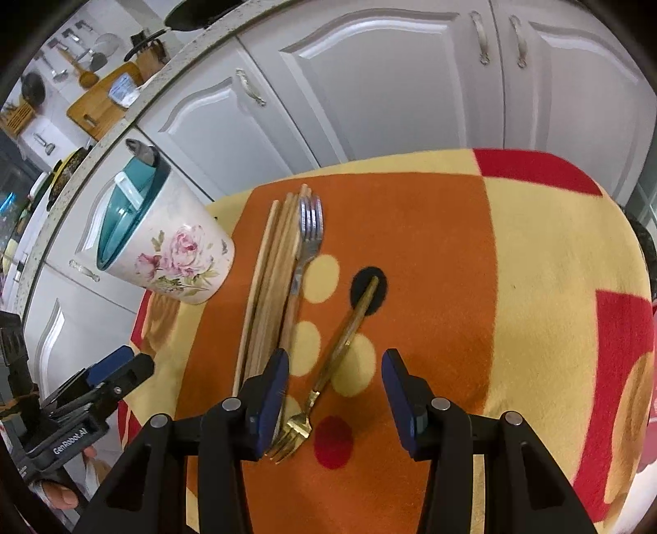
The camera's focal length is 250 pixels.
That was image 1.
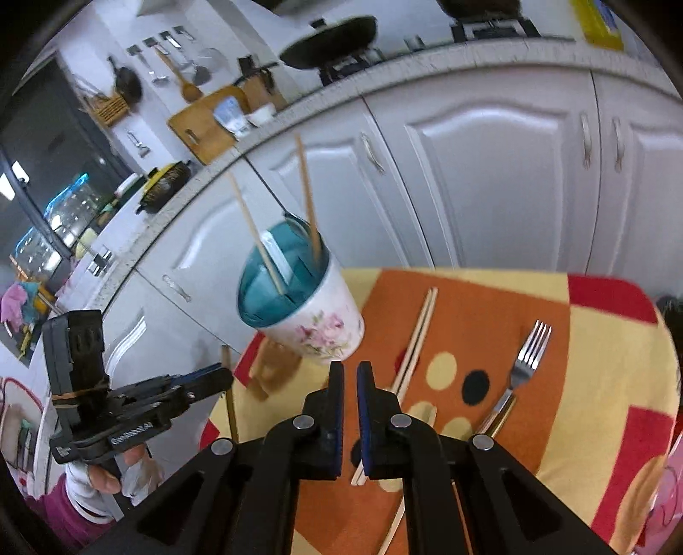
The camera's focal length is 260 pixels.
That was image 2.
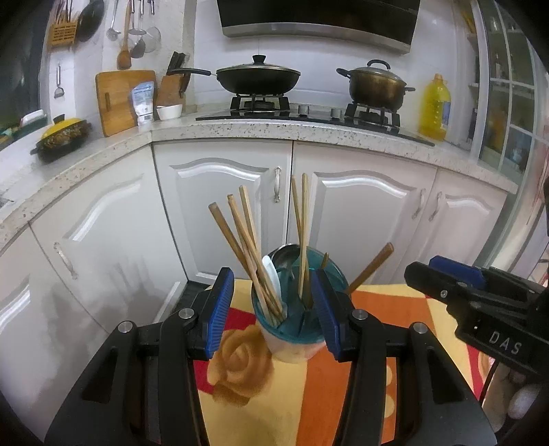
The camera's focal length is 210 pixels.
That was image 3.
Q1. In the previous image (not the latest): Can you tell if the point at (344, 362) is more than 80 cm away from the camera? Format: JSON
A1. {"result": false}

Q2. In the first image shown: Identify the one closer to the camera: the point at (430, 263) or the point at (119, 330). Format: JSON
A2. {"result": "point at (430, 263)"}

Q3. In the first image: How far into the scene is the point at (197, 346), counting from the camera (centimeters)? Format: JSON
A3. {"result_cm": 23}

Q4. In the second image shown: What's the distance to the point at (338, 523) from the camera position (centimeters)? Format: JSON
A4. {"result_cm": 19}

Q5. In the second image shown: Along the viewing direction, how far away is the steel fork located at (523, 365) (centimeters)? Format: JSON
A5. {"result_cm": 21}

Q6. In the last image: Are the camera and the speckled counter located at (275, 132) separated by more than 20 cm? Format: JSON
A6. {"result": true}

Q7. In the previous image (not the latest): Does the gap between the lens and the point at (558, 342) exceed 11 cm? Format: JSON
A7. {"result": true}

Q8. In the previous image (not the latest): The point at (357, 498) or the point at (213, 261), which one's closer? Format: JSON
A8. {"result": "point at (357, 498)"}

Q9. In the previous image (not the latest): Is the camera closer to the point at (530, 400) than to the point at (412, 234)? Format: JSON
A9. {"result": true}

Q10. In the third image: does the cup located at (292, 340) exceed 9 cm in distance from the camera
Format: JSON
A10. {"result": true}

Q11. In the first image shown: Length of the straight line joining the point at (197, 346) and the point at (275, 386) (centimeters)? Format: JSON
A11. {"result_cm": 17}

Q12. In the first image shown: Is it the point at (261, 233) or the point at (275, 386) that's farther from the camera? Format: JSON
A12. {"result": "point at (261, 233)"}

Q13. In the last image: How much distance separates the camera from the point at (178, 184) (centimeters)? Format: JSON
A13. {"result_cm": 66}

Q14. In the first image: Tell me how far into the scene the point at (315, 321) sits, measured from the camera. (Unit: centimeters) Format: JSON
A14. {"result_cm": 18}

